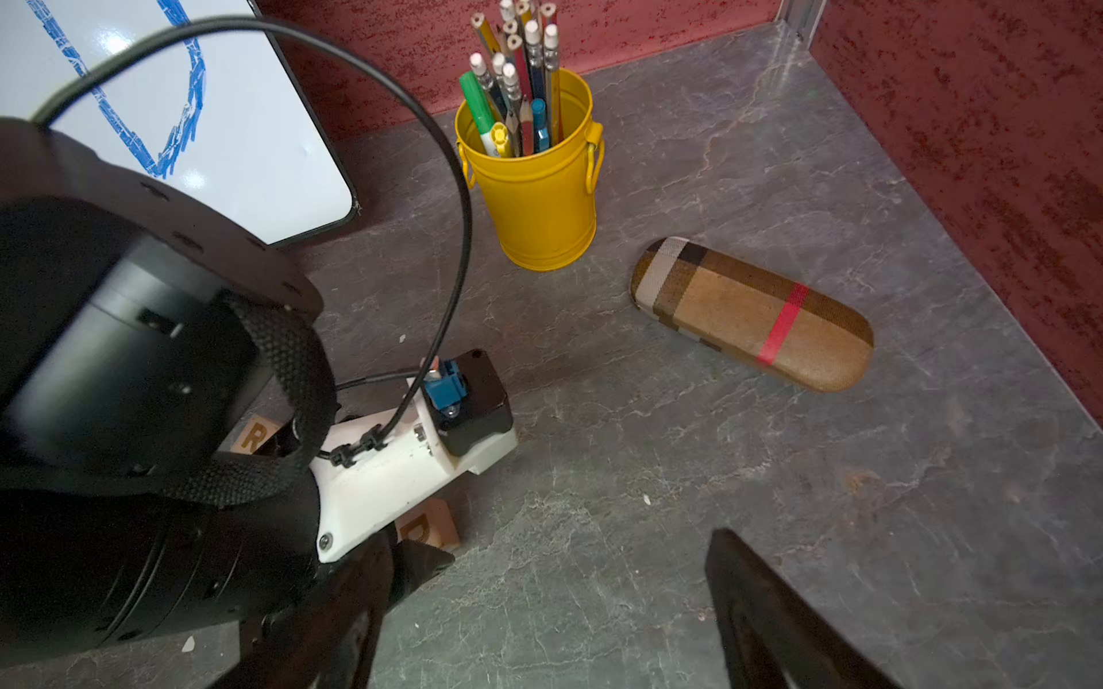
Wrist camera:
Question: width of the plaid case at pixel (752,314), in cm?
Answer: 6.0

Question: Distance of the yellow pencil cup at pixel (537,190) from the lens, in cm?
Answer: 26.8

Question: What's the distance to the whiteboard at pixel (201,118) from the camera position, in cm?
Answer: 28.4

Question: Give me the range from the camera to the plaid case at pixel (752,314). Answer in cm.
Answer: 25.9

